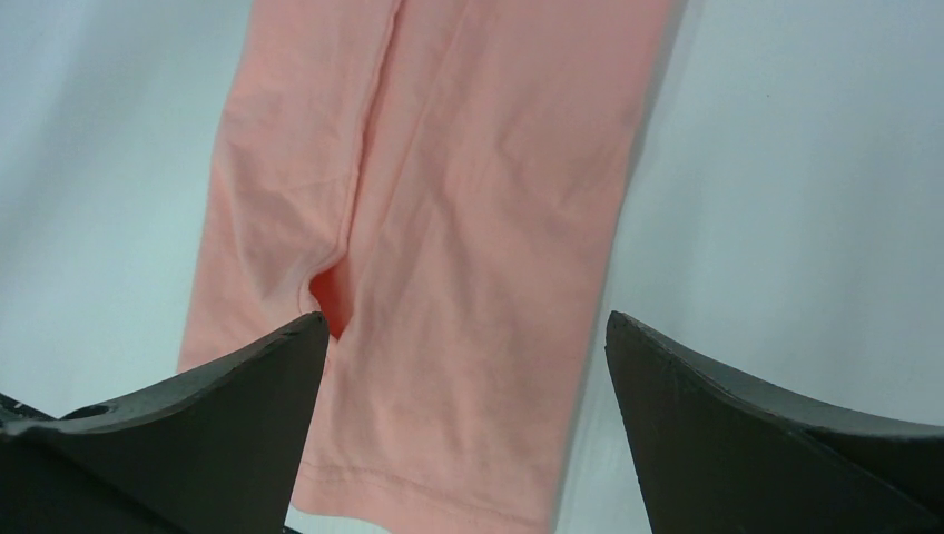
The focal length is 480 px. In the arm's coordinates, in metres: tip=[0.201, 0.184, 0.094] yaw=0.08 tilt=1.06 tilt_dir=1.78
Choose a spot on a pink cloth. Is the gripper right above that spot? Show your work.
Pink cloth: pixel (431, 117)
Where the gripper would land: (509, 332)
Gap right in the image ≈ -0.038 m
Gap up in the image ≈ 0.112 m
Image right, in the arm's axes = (cos(yaw), sin(yaw)) = (cos(0.08), sin(0.08)) = (0.997, 0.080)
Image up, in the arm's axes = (-sin(yaw), cos(yaw)) = (-0.080, 0.997)
Move = gap right × image right + gap up × image up = -0.038 × (0.997, 0.080) + 0.112 × (-0.080, 0.997) = (-0.047, 0.109) m
Target = tip + move = (0.201, 0.184) + (-0.047, 0.109) = (0.154, 0.293) m
Distance to move = √((-0.047)² + 0.109²) = 0.119 m
Lined up (within 0.02 m)? 0.119 ≥ 0.02, so no
